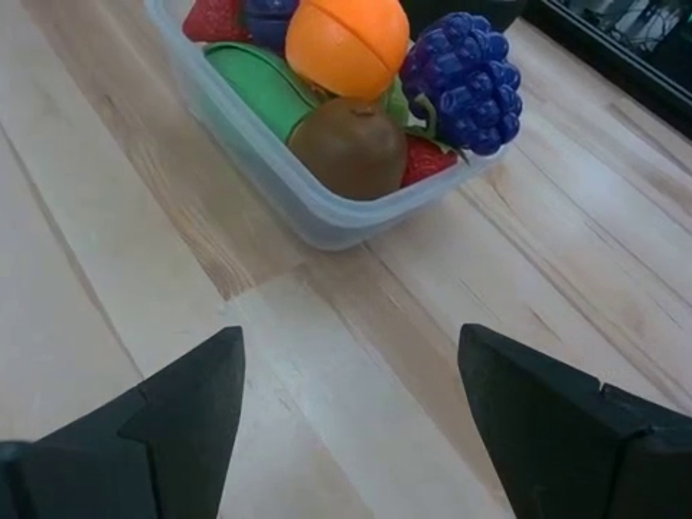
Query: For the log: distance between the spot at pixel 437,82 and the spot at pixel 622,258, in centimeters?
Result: 17.0
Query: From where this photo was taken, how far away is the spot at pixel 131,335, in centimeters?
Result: 17.9
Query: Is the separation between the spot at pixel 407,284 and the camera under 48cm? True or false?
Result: true
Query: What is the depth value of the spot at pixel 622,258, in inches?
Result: 11.5
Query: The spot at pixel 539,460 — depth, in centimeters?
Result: 7.8
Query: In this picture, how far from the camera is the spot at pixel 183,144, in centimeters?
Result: 24.6
